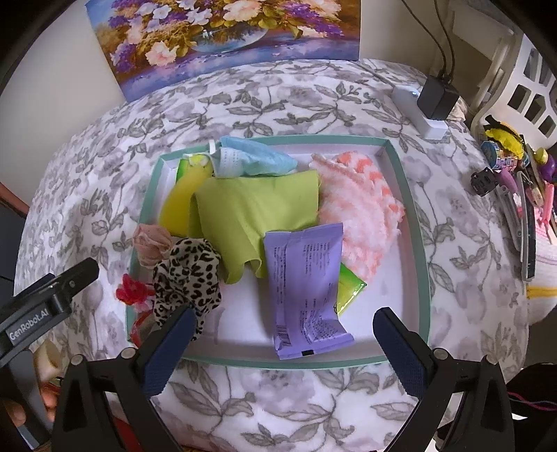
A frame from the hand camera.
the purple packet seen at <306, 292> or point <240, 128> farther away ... Point <240, 128>.
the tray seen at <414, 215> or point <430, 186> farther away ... Point <430, 186>.
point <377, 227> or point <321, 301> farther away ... Point <377, 227>.
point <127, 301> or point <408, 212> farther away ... Point <408, 212>.
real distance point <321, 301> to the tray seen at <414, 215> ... 0.131 m.
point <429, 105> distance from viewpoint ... 0.210 m.
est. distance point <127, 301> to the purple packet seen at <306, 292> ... 0.162 m.
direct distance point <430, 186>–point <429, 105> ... 0.133 m.
